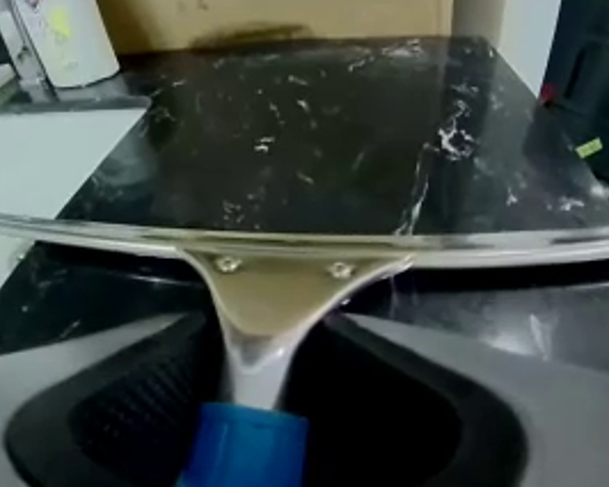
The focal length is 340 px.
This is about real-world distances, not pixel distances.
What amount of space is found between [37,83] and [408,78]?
406 millimetres

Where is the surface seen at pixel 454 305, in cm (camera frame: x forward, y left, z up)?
(13.7, -5.9, -2.6)

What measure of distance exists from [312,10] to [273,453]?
0.322 meters

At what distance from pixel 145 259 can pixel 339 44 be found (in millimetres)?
258

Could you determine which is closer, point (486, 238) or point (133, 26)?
point (486, 238)

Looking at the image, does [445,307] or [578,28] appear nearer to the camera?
[445,307]

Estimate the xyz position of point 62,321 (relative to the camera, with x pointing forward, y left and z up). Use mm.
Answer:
(131, 101, -39)

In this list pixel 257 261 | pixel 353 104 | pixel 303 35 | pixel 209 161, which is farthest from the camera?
pixel 303 35

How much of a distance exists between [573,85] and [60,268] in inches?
34.88

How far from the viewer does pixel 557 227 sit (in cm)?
14.4

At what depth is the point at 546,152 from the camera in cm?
17.4

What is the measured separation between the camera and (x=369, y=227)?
156 mm

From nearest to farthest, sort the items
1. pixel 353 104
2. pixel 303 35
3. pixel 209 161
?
pixel 209 161, pixel 353 104, pixel 303 35

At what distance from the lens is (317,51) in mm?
277

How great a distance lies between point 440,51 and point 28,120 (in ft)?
1.319

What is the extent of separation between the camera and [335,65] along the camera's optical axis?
25.6cm

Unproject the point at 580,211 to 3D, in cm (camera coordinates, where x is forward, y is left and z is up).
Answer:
(14.7, -13.3, 0.8)

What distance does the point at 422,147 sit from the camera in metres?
0.184

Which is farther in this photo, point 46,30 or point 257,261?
point 46,30

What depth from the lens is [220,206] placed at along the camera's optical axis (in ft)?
0.559

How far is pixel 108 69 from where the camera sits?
28.2 centimetres

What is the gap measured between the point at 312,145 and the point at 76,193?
5.86 inches

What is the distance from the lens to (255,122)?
0.705 feet
